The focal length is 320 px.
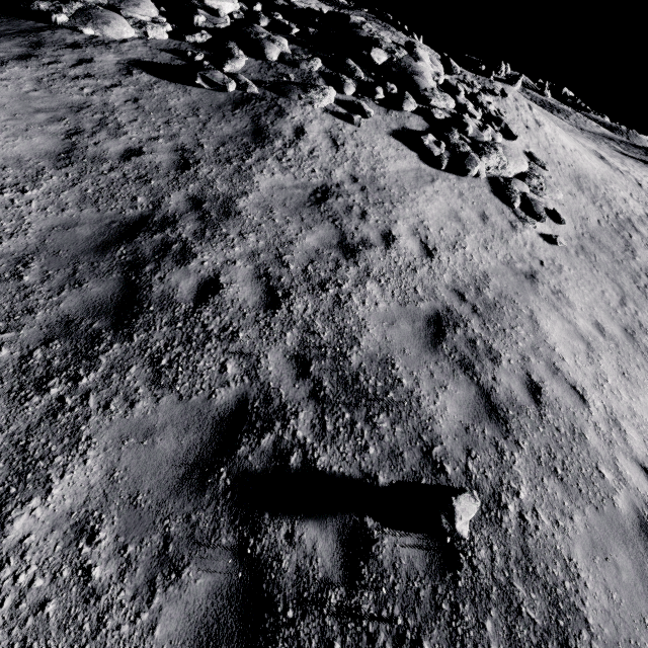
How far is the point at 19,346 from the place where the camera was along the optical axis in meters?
4.10

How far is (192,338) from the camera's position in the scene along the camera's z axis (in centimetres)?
469

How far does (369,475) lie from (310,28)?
608 inches

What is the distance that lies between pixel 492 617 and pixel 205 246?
21.1ft

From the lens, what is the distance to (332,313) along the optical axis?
5.62m

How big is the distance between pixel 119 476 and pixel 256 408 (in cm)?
162

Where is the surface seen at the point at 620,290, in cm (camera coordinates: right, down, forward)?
(898, -103, 983)

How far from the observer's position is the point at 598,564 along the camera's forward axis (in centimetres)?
397

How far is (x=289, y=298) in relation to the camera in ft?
18.3

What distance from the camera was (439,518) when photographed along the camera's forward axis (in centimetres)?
360

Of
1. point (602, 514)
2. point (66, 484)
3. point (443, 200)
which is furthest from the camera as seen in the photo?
point (443, 200)

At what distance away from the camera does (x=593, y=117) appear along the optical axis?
253 ft

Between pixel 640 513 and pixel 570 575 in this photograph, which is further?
pixel 640 513

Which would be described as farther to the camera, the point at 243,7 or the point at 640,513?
the point at 243,7

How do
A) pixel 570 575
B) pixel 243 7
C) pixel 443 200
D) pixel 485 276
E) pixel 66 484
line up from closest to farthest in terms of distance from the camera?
pixel 66 484 → pixel 570 575 → pixel 485 276 → pixel 443 200 → pixel 243 7

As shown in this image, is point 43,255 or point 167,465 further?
point 43,255

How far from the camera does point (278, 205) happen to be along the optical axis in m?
7.08

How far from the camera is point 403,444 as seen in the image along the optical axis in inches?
173

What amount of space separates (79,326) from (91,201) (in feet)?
9.47

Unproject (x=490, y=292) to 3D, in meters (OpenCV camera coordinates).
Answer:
(3.83, -0.73, 7.45)

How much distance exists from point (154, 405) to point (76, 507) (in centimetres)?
120

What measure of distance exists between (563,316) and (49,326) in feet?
33.0

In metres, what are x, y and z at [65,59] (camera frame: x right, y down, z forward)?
(-6.62, -6.77, 8.29)
